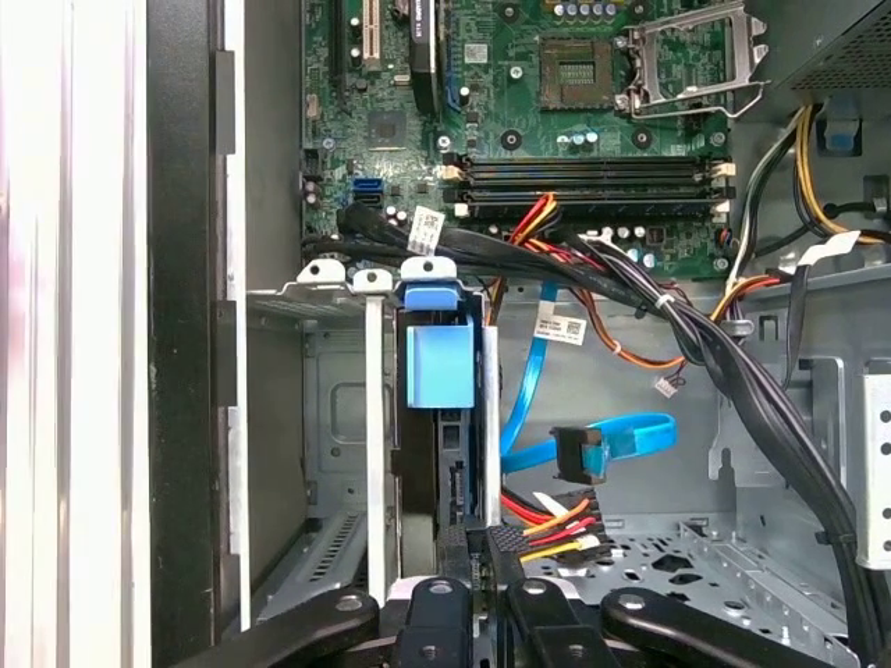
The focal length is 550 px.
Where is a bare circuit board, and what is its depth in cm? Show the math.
Pixel: (515, 117)
Edge pixels: (304, 139), (728, 139)
Apparent size = 728 - 304 = 424 px
Physical size: about 24.3 cm
Depth = focal length * physical size / apparent size = 550 * 24.3 / 424 = 31.5 cm
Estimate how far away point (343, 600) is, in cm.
11.0
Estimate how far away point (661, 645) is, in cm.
10.1
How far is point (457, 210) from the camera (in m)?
0.295
